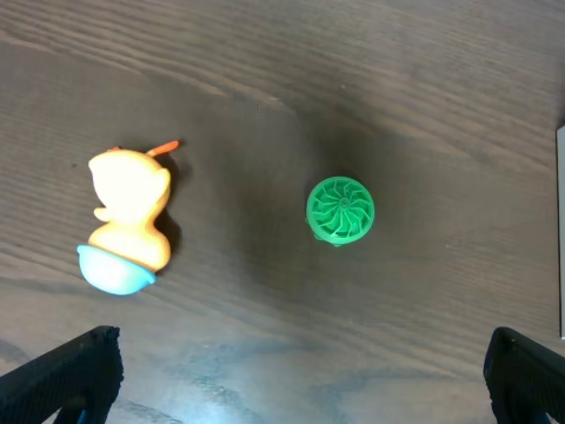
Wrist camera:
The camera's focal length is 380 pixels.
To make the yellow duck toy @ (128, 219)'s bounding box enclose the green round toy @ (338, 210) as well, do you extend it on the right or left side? Right.
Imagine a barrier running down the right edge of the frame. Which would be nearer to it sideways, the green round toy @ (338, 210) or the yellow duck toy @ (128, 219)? The green round toy.
